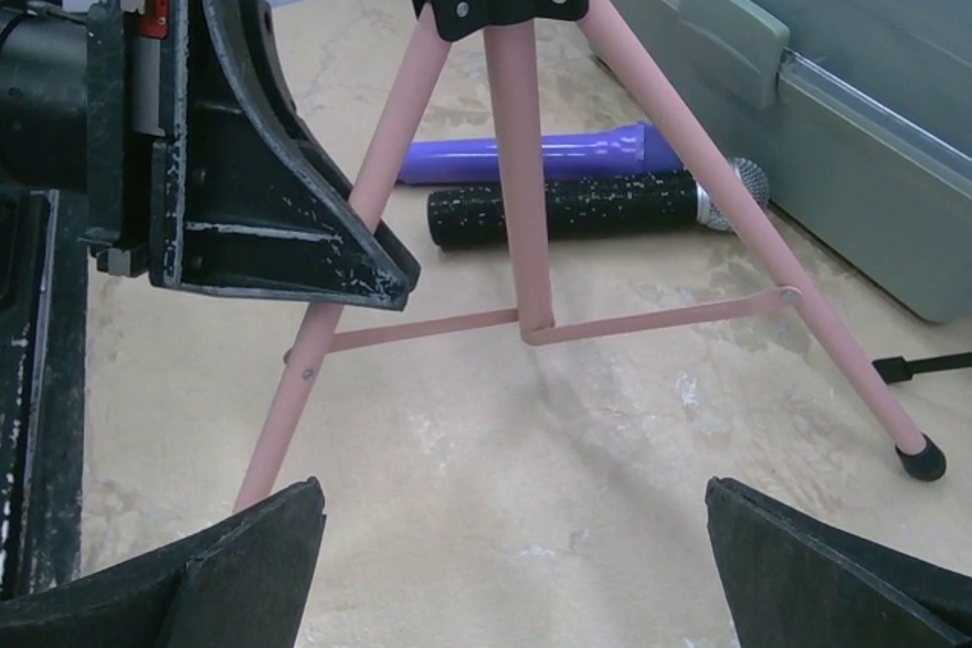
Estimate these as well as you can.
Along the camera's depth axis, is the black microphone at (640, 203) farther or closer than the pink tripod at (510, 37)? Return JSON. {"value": "farther"}
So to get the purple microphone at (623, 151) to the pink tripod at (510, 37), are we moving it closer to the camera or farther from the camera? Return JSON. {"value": "closer"}
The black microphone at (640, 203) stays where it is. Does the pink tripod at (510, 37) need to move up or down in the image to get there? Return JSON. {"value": "down"}
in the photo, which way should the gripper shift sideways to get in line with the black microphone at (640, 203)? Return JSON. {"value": "right"}
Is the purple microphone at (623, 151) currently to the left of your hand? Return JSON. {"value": false}
